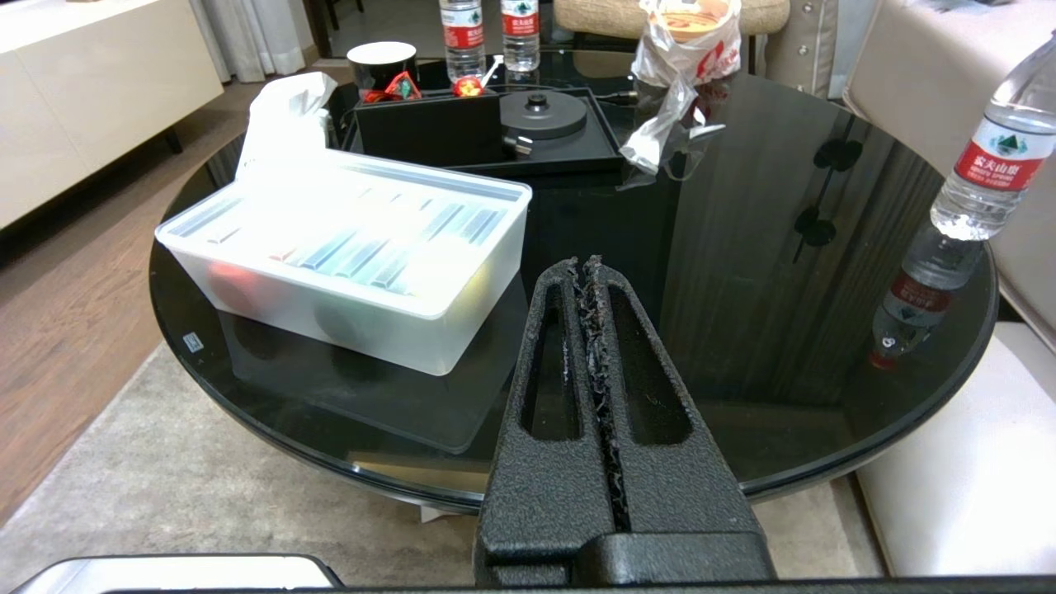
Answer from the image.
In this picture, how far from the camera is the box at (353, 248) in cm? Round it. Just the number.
43
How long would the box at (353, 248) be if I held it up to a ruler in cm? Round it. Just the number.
29
